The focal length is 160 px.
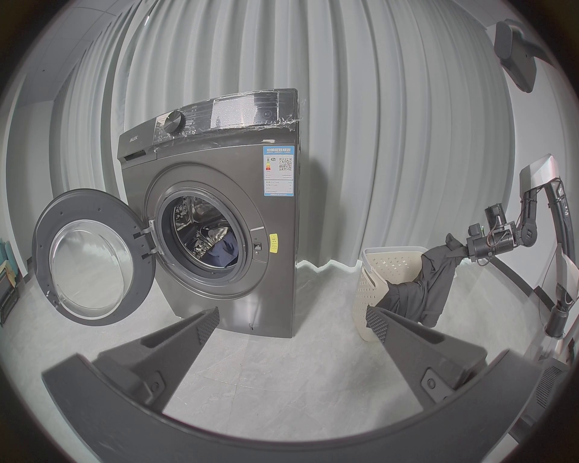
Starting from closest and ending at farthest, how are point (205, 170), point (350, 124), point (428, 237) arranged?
point (205, 170) → point (350, 124) → point (428, 237)

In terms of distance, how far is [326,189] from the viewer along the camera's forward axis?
849 millimetres

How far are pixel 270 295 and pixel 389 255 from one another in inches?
22.05

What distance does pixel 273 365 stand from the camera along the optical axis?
1.616 feet

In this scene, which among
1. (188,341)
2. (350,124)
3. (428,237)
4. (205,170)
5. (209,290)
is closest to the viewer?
(188,341)

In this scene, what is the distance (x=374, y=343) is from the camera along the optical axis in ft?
1.804

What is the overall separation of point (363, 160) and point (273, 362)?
1083mm

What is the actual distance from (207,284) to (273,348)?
1.263ft

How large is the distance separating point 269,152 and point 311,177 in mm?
619

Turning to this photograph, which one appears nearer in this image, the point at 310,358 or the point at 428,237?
the point at 310,358

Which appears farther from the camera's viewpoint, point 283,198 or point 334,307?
point 334,307

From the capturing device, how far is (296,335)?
0.620m

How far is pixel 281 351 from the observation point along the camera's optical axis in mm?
550

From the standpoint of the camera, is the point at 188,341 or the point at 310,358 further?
the point at 310,358

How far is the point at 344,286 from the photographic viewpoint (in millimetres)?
909

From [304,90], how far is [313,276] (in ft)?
3.696

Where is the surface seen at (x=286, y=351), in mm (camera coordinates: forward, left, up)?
(548, 13, -504)

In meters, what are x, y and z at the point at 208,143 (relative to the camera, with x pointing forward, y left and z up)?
(0.307, 0.187, 0.204)

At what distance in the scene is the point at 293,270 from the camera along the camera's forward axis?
433mm

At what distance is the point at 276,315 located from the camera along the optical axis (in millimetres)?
522

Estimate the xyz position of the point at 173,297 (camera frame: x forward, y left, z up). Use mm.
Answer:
(561, 516, -295)

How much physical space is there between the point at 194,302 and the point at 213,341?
0.204 m

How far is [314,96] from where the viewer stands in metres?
0.690
